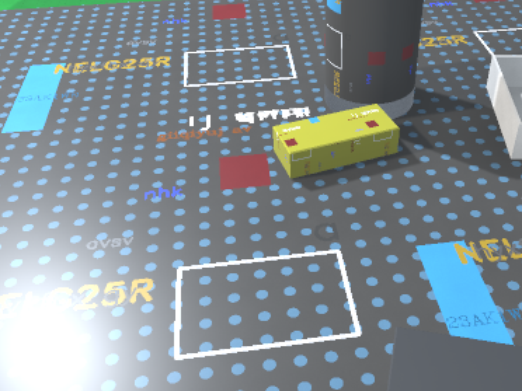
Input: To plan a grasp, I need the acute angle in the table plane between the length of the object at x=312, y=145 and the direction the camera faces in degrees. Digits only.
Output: 75
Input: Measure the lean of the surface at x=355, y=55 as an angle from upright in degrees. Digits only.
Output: 0
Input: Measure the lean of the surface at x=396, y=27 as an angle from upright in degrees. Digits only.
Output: 0
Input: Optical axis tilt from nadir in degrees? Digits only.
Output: 51
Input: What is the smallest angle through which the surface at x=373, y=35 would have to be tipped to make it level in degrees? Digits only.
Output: 90
